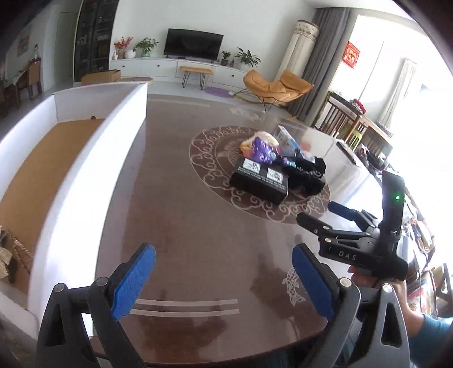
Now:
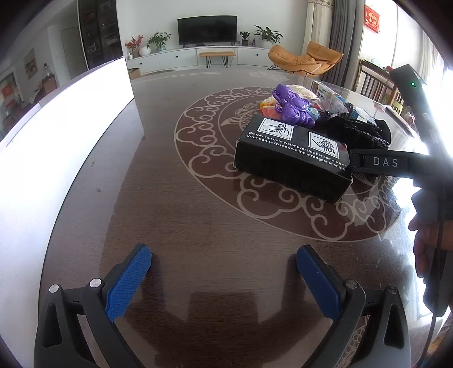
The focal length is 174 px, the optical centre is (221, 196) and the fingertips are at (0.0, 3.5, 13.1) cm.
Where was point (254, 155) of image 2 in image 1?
[240, 179]
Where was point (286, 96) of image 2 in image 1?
[259, 146]
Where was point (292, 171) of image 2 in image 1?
[257, 188]
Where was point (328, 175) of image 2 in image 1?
[276, 192]
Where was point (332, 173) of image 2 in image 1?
[277, 191]
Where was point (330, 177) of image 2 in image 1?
[277, 192]
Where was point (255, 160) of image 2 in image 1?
[240, 182]
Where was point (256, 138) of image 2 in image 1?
[242, 171]
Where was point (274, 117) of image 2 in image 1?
[250, 157]
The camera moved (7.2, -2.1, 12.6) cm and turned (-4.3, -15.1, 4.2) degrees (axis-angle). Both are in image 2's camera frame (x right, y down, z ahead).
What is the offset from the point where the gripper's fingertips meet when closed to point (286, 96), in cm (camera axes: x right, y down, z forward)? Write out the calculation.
Match in image 1: (259, 146)
Lens distortion: too large to triangulate
Estimated depth ≈ 17.0 cm
Right of the camera ≈ 7.7 cm
Down from the camera ≈ -11.7 cm
From the fingertips = (right, down, depth) - fingertips = (7.7, -11.7, 17.0) - (0.0, 3.5, 13.1) = (7.7, -15.2, 3.9) cm
Between the fingers? no
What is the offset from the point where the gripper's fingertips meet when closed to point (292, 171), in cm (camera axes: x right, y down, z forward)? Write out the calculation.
Match in image 1: (257, 188)
Lens distortion: too large to triangulate
Estimated depth ≈ 13.2 cm
Right of the camera ≈ 5.8 cm
Down from the camera ≈ -2.1 cm
From the fingertips = (right, down, depth) - fingertips = (5.8, -2.1, 13.2) - (0.0, 3.5, 13.1) = (5.8, -5.6, 0.1) cm
Between the fingers? no
